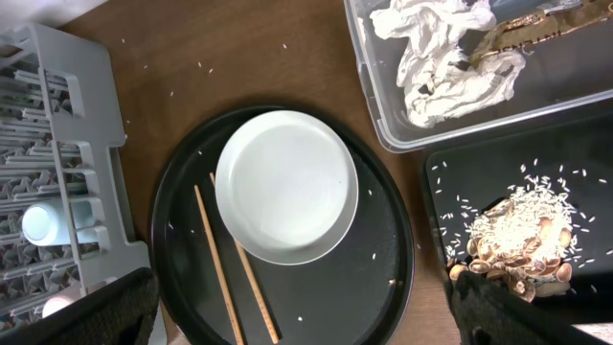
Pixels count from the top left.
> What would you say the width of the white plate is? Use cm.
About 18 cm.
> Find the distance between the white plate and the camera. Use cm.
I'd say 39 cm.
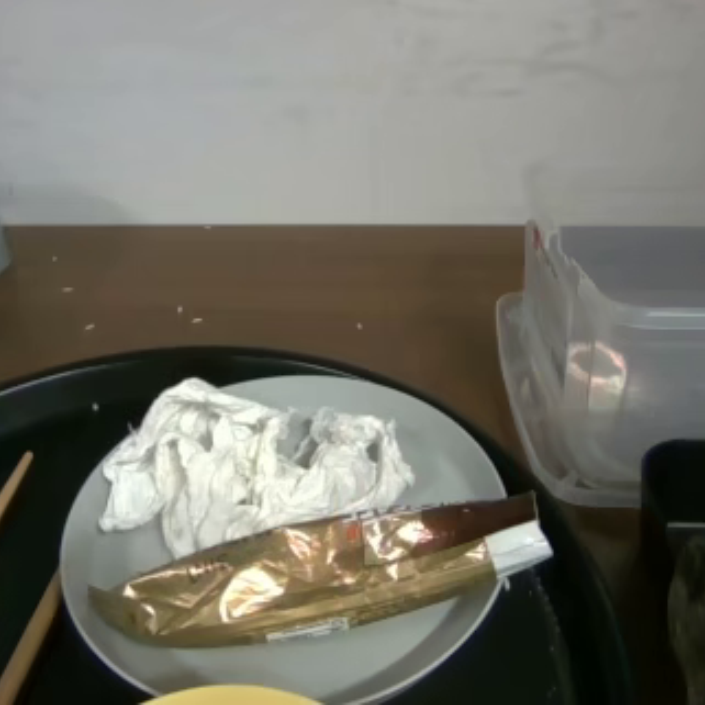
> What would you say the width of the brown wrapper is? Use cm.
About 4 cm.
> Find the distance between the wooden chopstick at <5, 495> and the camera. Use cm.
I'd say 34 cm.
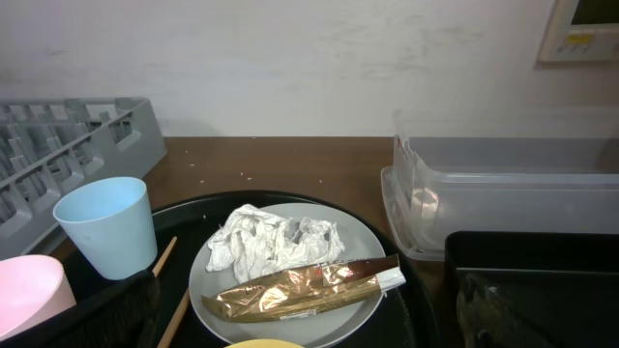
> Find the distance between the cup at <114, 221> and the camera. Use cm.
I'd say 27 cm.
